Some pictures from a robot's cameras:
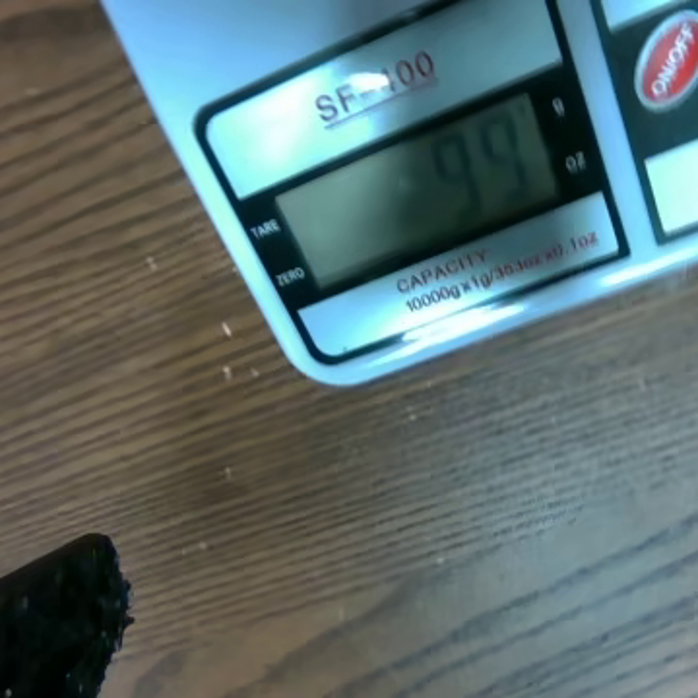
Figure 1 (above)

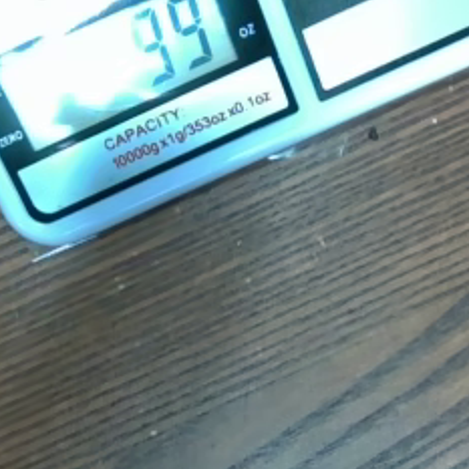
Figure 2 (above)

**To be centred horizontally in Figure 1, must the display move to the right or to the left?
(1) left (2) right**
1

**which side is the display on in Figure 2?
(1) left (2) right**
1

